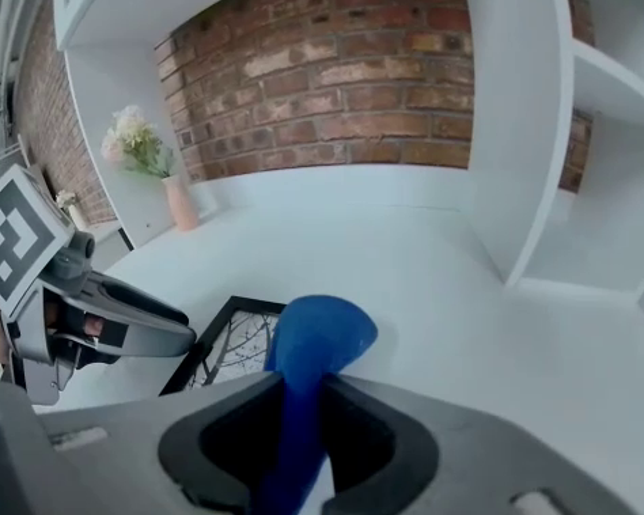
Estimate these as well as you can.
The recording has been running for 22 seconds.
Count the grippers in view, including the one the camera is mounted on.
Two grippers

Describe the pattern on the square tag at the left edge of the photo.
Black and white blocky marker pattern

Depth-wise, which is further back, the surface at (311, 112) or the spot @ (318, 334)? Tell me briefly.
Looks like the surface at (311, 112).

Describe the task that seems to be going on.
A blue item is being held over a framed picture on a white surface, perhaps to wipe it.

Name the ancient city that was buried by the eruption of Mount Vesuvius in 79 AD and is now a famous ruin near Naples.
The city was Pompeii.

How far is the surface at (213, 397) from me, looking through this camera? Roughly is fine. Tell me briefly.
It's about 6 cm away.

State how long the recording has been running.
22 seconds

